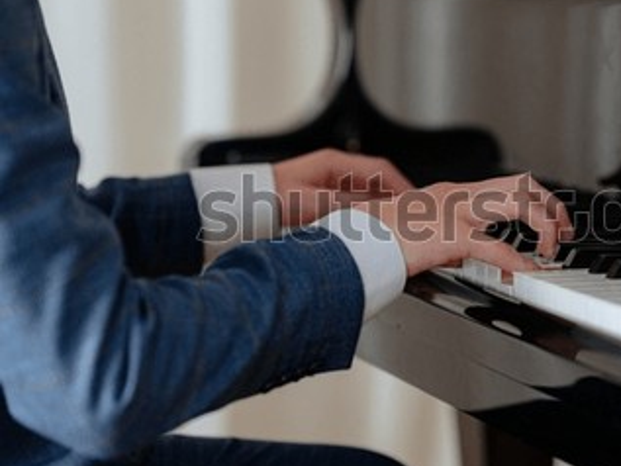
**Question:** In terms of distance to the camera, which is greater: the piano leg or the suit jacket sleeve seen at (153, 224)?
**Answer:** piano leg

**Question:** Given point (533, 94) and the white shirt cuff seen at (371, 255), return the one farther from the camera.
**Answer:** point (533, 94)

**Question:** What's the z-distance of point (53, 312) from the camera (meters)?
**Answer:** 1.93

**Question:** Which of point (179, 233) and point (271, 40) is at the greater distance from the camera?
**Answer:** point (271, 40)

